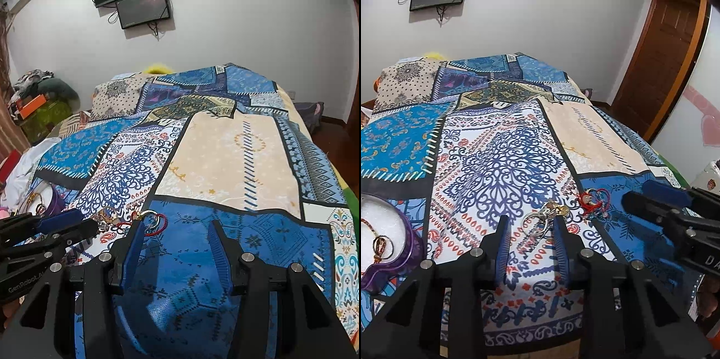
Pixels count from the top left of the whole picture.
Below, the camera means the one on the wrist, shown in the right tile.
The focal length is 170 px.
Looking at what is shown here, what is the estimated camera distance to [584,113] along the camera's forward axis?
13.55 inches

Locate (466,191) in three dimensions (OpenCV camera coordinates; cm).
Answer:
(-6.7, 1.1, 14.4)

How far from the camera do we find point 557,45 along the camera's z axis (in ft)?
3.915

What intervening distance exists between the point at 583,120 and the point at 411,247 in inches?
13.20

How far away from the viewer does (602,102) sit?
201.8 cm

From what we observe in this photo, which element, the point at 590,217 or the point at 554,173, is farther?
the point at 554,173

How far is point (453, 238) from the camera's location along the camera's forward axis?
0.107 metres

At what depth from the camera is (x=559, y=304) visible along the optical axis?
80mm

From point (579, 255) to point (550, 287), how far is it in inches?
1.37

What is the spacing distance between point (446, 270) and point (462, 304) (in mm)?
22

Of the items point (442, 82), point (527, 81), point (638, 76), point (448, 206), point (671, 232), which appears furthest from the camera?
point (638, 76)

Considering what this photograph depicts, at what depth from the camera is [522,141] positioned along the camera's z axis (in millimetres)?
184

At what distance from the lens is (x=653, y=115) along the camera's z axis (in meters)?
1.341

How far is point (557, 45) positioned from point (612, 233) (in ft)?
5.469

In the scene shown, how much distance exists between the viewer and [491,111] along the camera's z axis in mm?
265

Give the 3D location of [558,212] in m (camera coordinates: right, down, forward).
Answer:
(0.015, 0.028, 0.140)

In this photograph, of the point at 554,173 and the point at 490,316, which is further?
the point at 554,173
